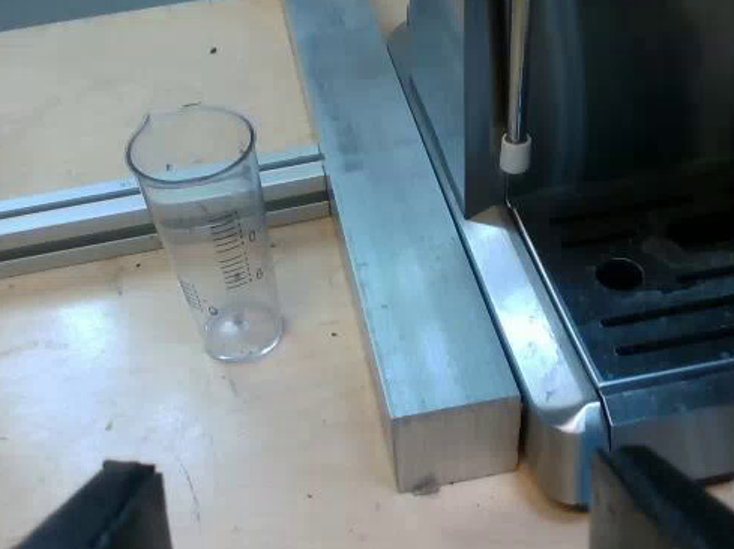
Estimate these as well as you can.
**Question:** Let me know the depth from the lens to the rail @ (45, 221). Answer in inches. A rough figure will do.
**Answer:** Close to 19 inches.

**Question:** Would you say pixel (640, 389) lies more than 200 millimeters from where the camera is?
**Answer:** yes

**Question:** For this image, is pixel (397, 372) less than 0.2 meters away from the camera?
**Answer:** no

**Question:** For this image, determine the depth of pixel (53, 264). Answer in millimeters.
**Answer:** I'd estimate 498 millimeters.

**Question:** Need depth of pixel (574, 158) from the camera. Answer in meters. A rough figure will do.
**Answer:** That's 0.41 meters.

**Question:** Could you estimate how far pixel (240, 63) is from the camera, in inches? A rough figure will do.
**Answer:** It's about 25 inches away.

